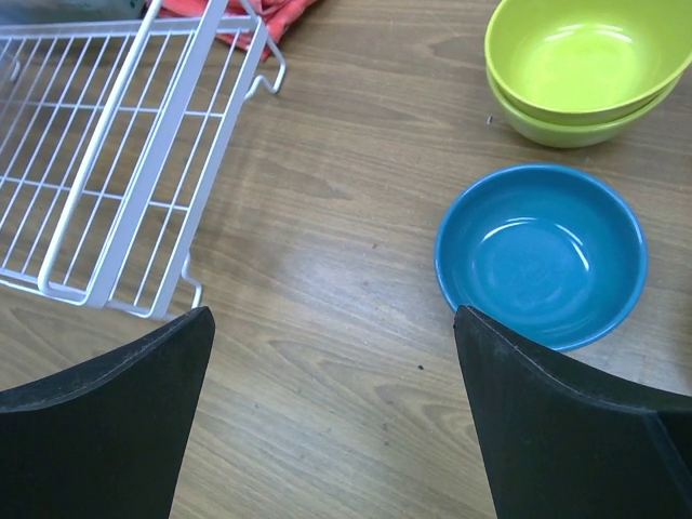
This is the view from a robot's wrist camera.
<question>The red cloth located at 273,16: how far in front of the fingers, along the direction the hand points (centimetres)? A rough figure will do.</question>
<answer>Around 34 cm forward.</answer>
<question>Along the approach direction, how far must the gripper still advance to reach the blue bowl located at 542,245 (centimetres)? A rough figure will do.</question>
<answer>11 cm forward.</answer>
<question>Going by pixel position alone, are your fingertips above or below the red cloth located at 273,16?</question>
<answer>The fingertips appear below the red cloth located at 273,16 in the picture.</answer>
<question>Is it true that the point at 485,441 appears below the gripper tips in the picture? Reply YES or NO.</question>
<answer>YES.</answer>
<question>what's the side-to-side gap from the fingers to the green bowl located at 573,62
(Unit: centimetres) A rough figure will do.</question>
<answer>Best guess: 16 cm right.</answer>
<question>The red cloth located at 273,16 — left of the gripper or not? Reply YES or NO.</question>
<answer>YES</answer>
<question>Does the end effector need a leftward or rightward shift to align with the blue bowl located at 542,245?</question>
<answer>The answer is right.</answer>
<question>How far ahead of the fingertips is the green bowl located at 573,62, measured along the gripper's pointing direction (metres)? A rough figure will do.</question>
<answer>About 0.20 m along the axis.</answer>
